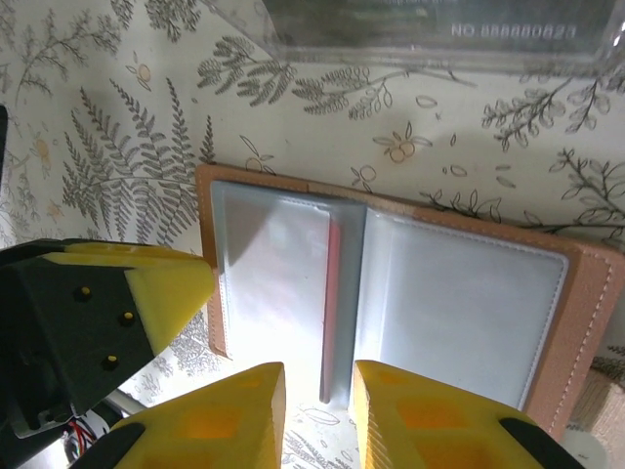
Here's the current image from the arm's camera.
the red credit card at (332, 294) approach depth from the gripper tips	5 centimetres
